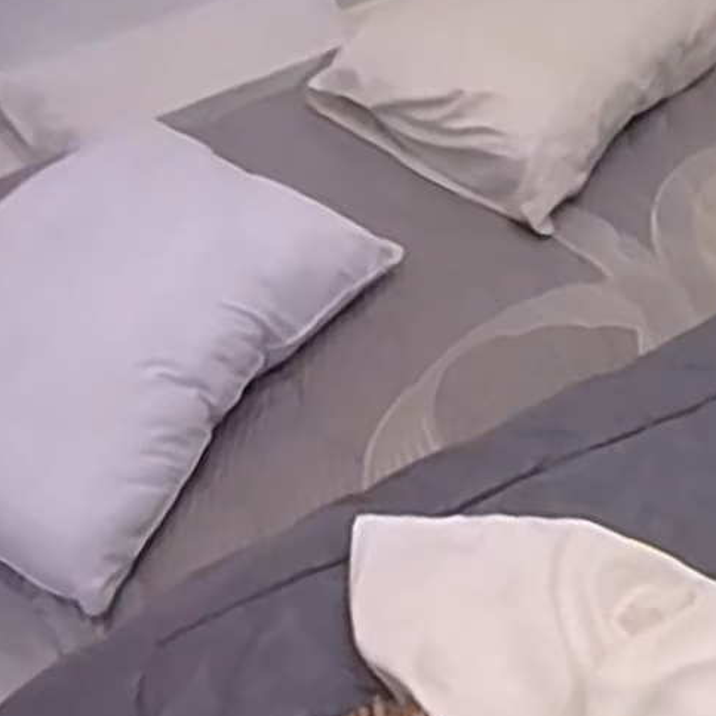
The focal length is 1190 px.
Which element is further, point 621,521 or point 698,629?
point 621,521

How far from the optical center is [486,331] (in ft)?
4.779

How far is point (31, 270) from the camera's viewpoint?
4.263ft

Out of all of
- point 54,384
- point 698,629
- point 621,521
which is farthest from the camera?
point 54,384

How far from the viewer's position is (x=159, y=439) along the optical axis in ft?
4.261

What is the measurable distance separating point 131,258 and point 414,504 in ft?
1.685

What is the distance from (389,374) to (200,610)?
0.667 meters

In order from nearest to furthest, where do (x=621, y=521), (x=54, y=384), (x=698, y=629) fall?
(x=698, y=629) < (x=621, y=521) < (x=54, y=384)

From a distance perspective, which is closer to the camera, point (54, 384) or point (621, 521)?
point (621, 521)

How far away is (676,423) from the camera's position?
0.977 meters

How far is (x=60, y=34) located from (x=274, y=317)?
3.084 feet

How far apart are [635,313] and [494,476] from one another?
0.609m

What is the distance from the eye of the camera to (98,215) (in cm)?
129.2

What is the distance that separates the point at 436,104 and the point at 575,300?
320 mm

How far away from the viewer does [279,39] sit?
2.226 m

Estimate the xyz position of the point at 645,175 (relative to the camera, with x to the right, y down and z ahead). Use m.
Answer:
(0.394, -0.250, 1.610)

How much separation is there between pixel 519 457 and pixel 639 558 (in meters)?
0.131

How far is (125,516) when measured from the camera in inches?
50.69

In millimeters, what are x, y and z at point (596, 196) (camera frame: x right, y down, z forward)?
(324, -218, 1594)

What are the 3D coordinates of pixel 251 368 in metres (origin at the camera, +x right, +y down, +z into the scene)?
(-0.119, 0.012, 1.353)

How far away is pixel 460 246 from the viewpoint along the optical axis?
5.082 ft

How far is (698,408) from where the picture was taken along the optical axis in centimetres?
98.6
